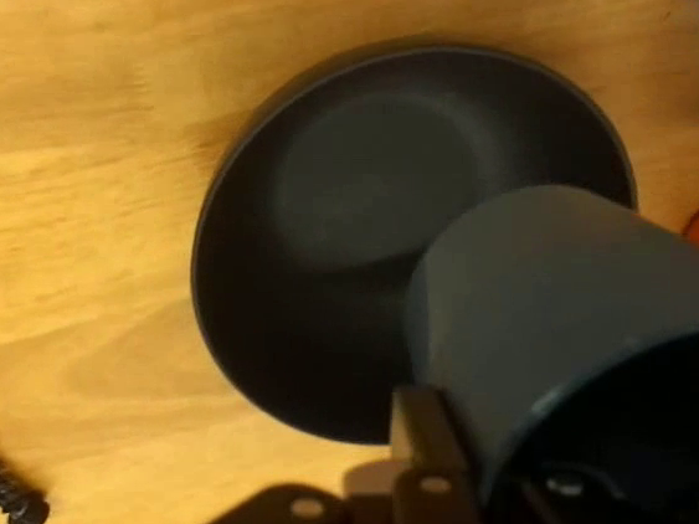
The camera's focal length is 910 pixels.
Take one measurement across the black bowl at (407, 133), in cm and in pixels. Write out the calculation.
True size: about 16.0 cm
Edge pixels: (221, 369), (543, 67)
Apparent size = sqrt((543 - 221)^2 + (369 - 67)^2) = 441 px
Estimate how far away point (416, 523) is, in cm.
11.4
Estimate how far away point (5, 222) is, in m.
0.38
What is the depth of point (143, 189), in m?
0.38
